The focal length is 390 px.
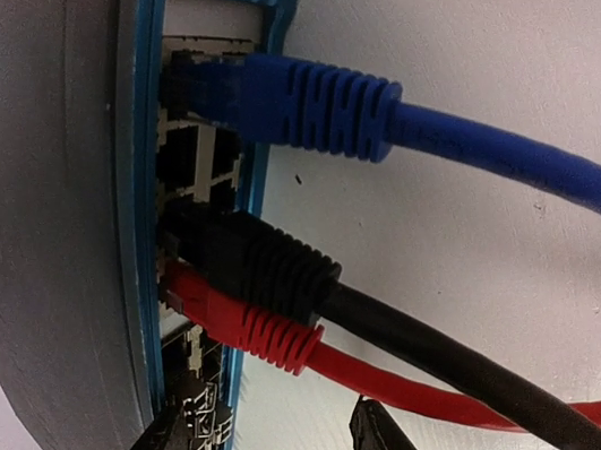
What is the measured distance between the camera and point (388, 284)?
0.088 m

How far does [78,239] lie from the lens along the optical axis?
71 millimetres

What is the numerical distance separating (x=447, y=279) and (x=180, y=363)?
6.8cm

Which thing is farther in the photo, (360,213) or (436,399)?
(360,213)

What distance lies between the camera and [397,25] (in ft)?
0.224

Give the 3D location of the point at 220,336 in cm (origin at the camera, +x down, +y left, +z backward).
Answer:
(2.3, 1.6, -7.5)

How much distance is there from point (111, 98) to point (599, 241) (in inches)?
3.57

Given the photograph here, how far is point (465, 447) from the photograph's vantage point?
0.299 feet

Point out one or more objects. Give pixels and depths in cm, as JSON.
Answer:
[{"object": "black plug", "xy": [258, 260], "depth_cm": 6.2}, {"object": "blue plug", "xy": [297, 102], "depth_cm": 5.1}, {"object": "red plug", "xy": [247, 320], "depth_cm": 7.0}]

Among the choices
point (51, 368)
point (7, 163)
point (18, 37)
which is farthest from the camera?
point (51, 368)

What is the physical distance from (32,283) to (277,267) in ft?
0.297

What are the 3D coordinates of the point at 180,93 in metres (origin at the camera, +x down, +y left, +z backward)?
(-0.022, 0.019, -0.059)

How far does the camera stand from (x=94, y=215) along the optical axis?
65 mm

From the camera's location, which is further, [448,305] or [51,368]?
[51,368]

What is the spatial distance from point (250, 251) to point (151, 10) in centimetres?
4.1

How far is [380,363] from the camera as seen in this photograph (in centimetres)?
9.6

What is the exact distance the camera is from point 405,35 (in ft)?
0.224

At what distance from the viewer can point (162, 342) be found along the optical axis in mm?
83
